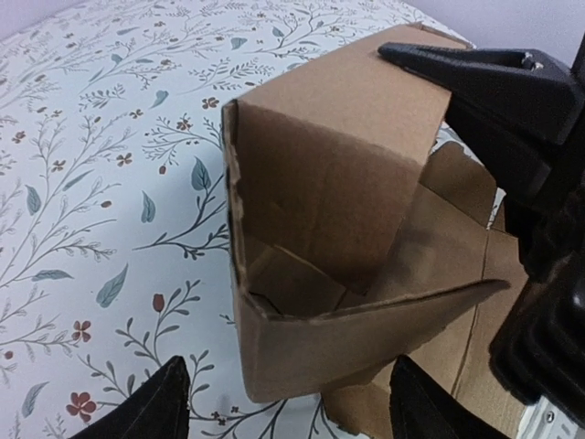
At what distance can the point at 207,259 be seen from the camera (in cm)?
19.0

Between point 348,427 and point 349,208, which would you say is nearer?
point 349,208

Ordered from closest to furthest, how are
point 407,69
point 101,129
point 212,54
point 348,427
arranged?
point 407,69 < point 348,427 < point 101,129 < point 212,54

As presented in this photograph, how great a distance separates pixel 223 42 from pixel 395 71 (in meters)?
0.298

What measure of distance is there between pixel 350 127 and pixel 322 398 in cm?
15.1

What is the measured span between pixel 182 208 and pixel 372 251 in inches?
6.38

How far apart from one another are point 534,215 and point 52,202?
29.3 cm

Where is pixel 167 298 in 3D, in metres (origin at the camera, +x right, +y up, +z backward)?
(-0.073, -0.050, -0.172)

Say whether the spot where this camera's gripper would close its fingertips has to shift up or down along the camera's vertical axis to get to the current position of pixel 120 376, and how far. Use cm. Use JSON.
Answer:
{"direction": "down", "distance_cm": 3.9}

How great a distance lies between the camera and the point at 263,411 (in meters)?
0.147

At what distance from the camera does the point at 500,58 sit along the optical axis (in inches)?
3.88

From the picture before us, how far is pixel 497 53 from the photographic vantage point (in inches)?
3.90

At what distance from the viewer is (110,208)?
7.72 inches

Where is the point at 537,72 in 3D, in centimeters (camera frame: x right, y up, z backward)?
(8.0, 4.6, -7.1)

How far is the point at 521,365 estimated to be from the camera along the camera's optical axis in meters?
0.036

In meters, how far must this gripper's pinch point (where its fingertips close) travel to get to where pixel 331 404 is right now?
0.078

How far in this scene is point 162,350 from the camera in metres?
0.156

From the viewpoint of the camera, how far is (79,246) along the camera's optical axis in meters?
0.178

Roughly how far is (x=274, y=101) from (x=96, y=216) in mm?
180

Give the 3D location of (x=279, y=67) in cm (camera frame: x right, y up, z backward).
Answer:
(-1.1, 15.9, -31.0)

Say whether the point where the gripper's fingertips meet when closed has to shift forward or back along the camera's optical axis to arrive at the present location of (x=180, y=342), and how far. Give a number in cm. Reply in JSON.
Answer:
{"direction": "forward", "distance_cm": 6.8}

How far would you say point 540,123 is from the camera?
0.073 metres

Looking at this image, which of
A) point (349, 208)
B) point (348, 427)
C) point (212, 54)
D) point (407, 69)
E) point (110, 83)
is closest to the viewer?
point (349, 208)

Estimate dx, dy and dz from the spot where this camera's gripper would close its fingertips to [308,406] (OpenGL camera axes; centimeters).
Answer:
(1.0, -5.5, -5.9)

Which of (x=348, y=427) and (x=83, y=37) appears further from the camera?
(x=83, y=37)

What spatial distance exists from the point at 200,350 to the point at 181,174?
0.414 feet

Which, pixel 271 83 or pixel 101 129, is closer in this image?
pixel 271 83
